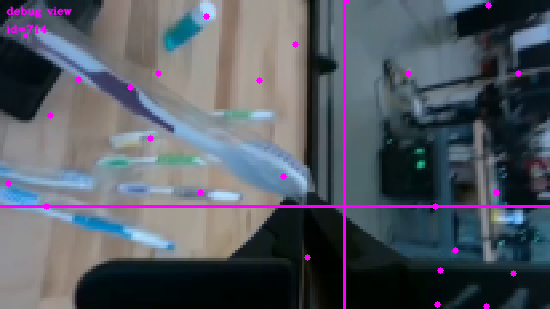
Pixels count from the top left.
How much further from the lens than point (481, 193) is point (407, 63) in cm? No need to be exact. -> Estimated 133 cm.
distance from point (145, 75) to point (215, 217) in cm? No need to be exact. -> Looks like 21 cm.
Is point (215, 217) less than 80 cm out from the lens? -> Yes.
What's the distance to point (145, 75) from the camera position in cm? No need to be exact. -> Roughly 35 cm.
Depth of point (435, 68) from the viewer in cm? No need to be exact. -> Approximately 464 cm.
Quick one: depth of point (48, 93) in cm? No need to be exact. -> 28 cm from the camera.
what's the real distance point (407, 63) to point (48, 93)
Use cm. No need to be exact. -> approx 421 cm
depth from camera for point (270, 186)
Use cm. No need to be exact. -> I'd say 10 cm.
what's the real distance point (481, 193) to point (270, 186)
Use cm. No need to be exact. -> Roughly 299 cm.
